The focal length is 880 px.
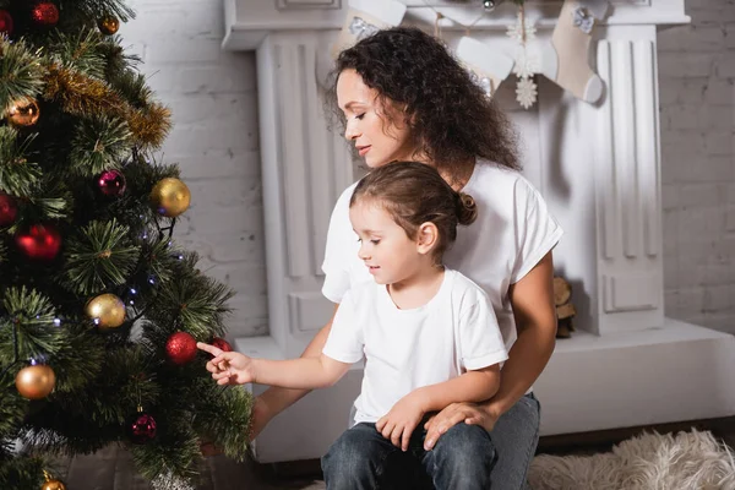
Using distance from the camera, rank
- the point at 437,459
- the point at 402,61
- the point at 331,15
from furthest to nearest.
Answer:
the point at 331,15 → the point at 402,61 → the point at 437,459

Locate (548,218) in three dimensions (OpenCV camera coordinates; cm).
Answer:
(31, -5, 152)

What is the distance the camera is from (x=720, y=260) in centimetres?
288

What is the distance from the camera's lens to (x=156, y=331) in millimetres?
1449

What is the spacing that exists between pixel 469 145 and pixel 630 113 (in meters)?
1.01

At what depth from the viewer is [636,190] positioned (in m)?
2.41

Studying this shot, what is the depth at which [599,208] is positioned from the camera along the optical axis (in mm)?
2408

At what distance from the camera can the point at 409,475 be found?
133 cm

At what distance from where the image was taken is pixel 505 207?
4.93 ft

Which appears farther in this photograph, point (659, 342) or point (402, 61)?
point (659, 342)

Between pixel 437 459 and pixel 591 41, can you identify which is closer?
pixel 437 459

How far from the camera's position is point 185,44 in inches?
96.0

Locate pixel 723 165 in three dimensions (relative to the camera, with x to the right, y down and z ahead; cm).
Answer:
(114, -25, 284)

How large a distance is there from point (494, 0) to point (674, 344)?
1.01m

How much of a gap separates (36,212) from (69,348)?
0.67ft

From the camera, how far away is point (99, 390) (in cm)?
135

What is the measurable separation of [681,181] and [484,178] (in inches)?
59.5

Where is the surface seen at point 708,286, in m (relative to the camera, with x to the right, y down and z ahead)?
(1.11, 0.13, 2.88)

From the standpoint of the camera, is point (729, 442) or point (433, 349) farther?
point (729, 442)

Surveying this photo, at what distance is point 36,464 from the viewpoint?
4.24 feet

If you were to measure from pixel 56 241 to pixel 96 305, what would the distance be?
11 centimetres

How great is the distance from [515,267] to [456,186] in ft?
0.56

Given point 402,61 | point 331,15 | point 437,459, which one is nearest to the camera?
point 437,459
